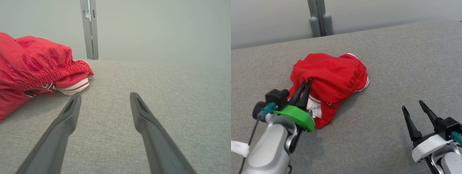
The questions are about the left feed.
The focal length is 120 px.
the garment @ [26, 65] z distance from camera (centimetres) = 19
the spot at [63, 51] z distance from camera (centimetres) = 22
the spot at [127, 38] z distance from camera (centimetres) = 69
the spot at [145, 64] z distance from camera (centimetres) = 43
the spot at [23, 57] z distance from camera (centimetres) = 19
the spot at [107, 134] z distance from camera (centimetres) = 20
